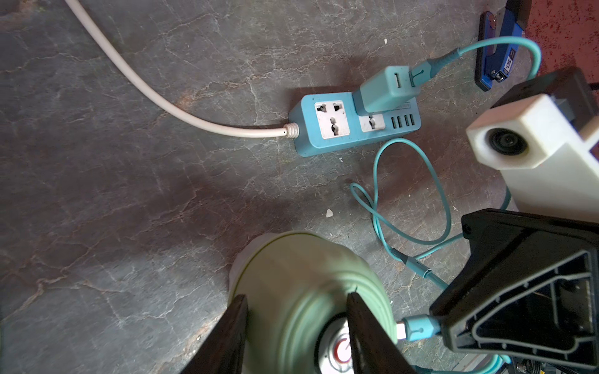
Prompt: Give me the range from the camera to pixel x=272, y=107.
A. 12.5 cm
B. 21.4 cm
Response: B

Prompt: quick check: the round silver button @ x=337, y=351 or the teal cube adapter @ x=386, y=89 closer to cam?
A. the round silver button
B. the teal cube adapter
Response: A

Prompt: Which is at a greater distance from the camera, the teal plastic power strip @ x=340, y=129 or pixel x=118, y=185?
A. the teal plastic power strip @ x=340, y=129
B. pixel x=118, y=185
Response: A

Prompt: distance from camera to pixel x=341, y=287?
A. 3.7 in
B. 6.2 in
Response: A

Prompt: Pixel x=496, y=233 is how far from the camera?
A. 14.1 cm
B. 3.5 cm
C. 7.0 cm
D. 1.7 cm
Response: A

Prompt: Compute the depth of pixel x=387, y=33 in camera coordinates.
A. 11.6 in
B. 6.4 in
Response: A

